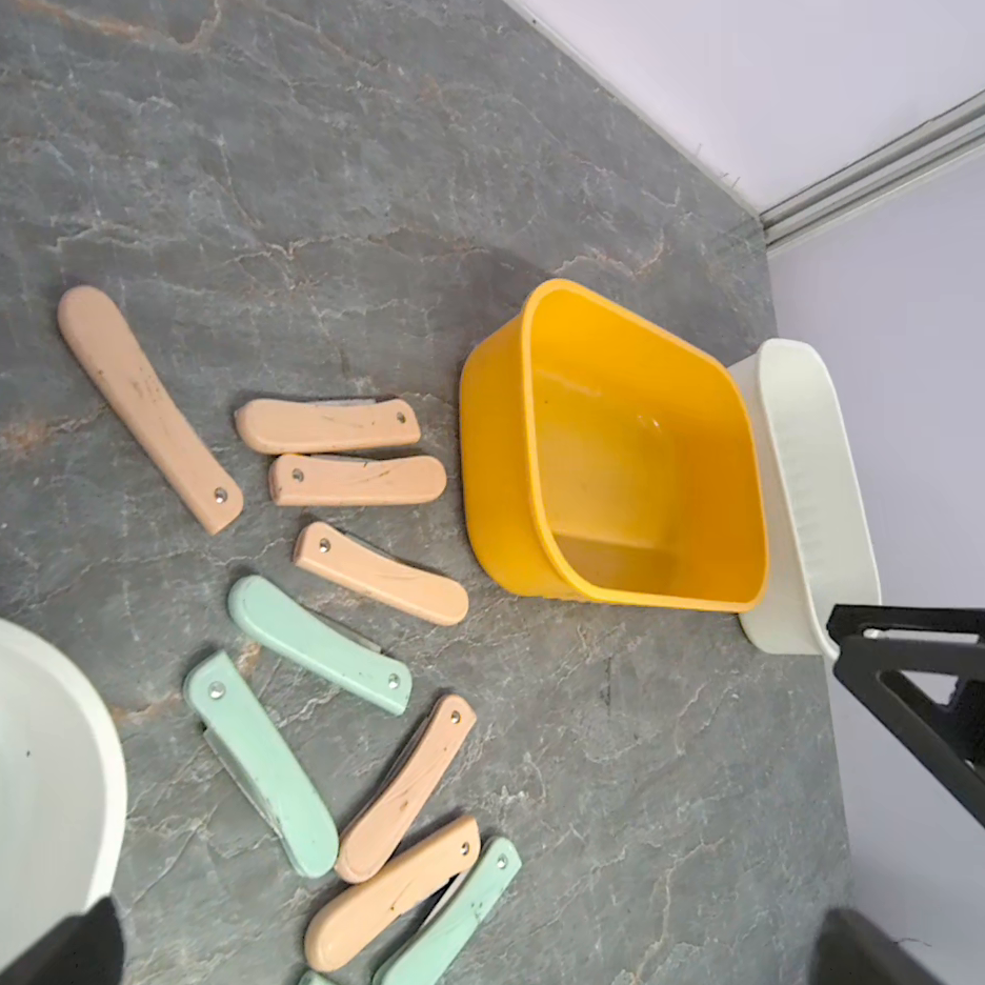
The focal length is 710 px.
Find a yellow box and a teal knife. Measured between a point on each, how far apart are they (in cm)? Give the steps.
Yellow box: pixel (614, 503), depth ≈ 49.3 cm
Teal knife: pixel (241, 736), depth ≈ 28.1 cm
Offset in the image plane ≈ 22.2 cm
Depth offset = 49.3 − 28.1 = 21.2 cm
Straight-line distance = √(offset in the image plane² + depth offset²) = √(22.2² + 21.2²) = 30.7 cm
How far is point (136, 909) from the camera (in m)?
0.255
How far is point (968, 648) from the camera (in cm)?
23.1
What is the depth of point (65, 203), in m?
0.279
